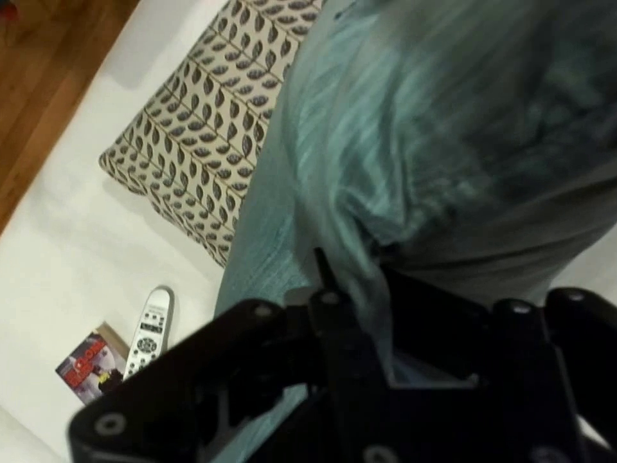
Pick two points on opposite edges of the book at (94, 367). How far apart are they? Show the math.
True size: about 11.3 cm
Opposite edges: (72, 390), (122, 340)
Size in the image = sqrt((122 - 72)^2 + (390 - 340)^2) = 71 px
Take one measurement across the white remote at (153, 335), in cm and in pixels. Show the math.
True size: about 5.0 cm
Opposite edges: (136, 329), (166, 340)
Size in the image = sqrt((166 - 136)^2 + (340 - 329)^2) = 32 px
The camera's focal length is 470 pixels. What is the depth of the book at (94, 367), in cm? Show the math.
Depth = focal length * true size / size in the image = 470 * 11.3 / 71 = 74.8 cm
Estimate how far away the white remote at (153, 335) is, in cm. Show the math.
Depth = focal length * true size / size in the image = 470 * 5.0 / 32 = 73.4 cm
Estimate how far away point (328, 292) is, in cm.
13.2
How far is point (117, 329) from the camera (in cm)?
76.7
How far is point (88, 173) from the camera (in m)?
0.752
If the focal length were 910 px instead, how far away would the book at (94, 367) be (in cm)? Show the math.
Depth = focal length * true size / size in the image = 910 * 11.3 / 71 = 144.8 cm
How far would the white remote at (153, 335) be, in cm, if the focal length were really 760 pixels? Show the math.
Depth = focal length * true size / size in the image = 760 * 5.0 / 32 = 118.8 cm
